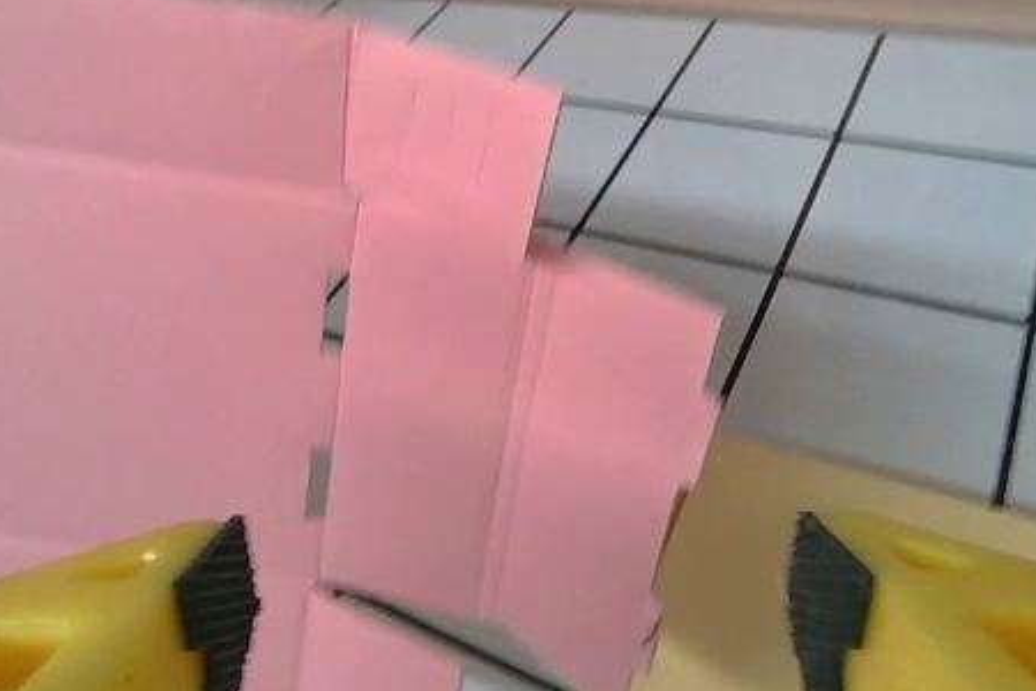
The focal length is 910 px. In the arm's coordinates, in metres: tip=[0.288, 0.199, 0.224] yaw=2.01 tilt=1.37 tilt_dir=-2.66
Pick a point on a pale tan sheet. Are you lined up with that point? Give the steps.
Pale tan sheet: pixel (737, 618)
Going straight down, the gripper lands: below the image
Offset right in the image ≈ 0.028 m
Offset up in the image ≈ 0.081 m
Image right, in the arm's axes = (cos(yaw), sin(yaw)) = (cos(2.01), sin(2.01)) = (-0.425, 0.905)
Image up, in the arm's axes = (-sin(yaw), cos(yaw)) = (-0.905, -0.425)
Move = offset right · image right + offset up · image up = 0.028 · (-0.425, 0.905) + 0.081 · (-0.905, -0.425) = (-0.085, -0.009) m
Target = tip + move = (0.288, 0.199) + (-0.085, -0.009) = (0.203, 0.190) m
Length of the move = √((-0.085)² + (-0.009)²) = 0.085 m
Lined up (within 0.02 m)? 0.085 ≥ 0.02, so no
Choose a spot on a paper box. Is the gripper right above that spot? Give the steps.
Paper box: pixel (65, 268)
Going straight down, the gripper lands: below the image
Offset right in the image ≈ -0.102 m
Offset up in the image ≈ 0.095 m
Image right, in the arm's axes = (cos(yaw), sin(yaw)) = (cos(2.01), sin(2.01)) = (-0.425, 0.905)
Image up, in the arm's axes = (-sin(yaw), cos(yaw)) = (-0.905, -0.425)
Move = offset right · image right + offset up · image up = -0.102 · (-0.425, 0.905) + 0.095 · (-0.905, -0.425) = (-0.043, -0.133) m
Target = tip + move = (0.288, 0.199) + (-0.043, -0.133) = (0.245, 0.066) m
Length of the move = √((-0.043)² + (-0.133)²) = 0.140 m
Lined up (within 0.02 m)? 0.140 ≥ 0.02, so no
